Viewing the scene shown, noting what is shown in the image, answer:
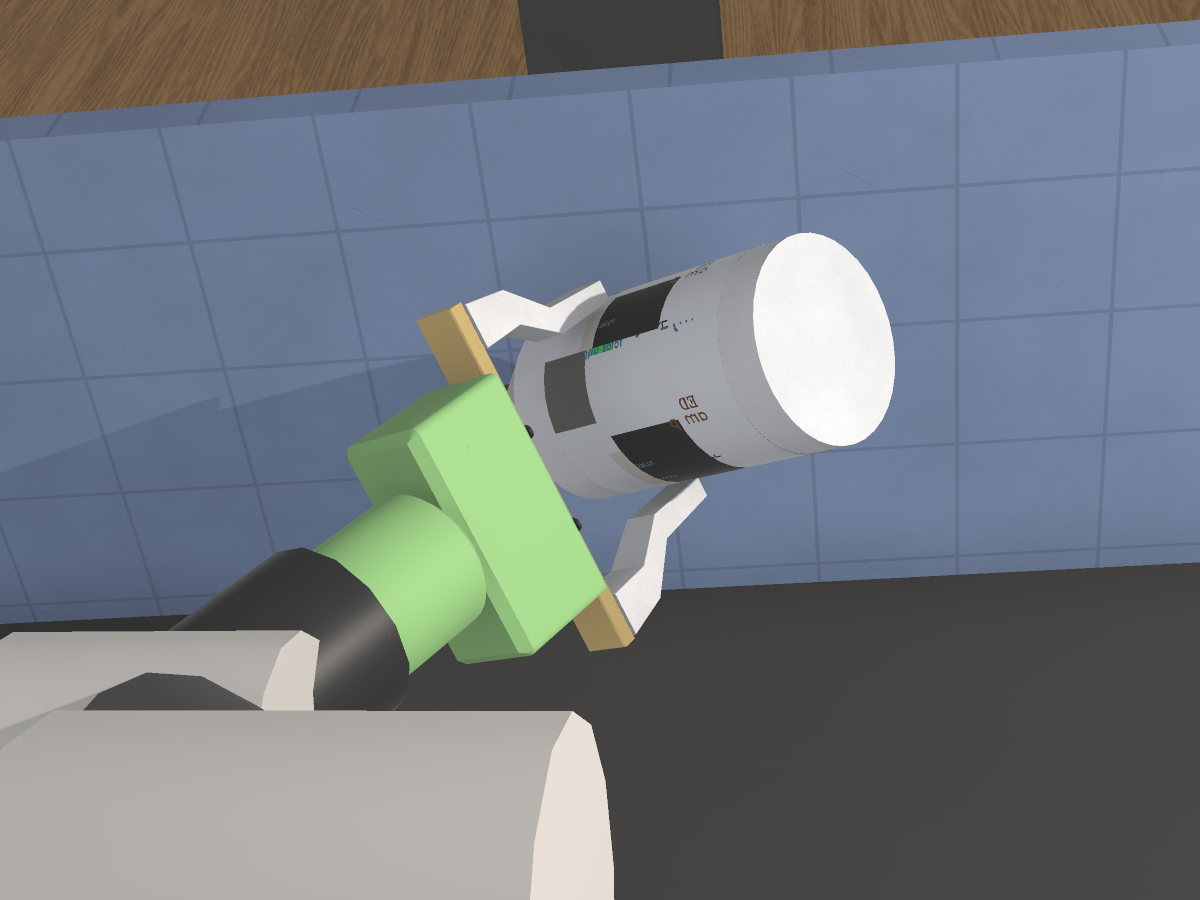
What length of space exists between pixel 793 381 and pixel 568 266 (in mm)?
145

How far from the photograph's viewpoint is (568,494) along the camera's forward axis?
0.752m

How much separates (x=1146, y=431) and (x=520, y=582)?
0.285 meters

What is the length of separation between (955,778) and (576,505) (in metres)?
0.188

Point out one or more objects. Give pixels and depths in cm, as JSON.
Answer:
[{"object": "bottle", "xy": [711, 371], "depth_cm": 57.8}]

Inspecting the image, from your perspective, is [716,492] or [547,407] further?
[716,492]

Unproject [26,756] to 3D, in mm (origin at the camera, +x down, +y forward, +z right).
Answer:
(44, 266, -82)

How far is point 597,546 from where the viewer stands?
0.767 metres

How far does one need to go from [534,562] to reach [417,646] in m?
0.054

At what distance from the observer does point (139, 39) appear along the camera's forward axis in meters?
3.290

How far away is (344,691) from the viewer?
19.87 inches

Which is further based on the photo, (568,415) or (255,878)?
(568,415)

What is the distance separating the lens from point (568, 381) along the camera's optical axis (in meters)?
0.625

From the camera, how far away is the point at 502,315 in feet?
1.945

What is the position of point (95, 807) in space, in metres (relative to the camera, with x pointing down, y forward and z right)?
(0.049, 0.256, -0.070)

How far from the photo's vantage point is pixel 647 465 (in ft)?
2.037

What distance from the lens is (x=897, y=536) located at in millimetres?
755

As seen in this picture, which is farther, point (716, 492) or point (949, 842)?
point (716, 492)
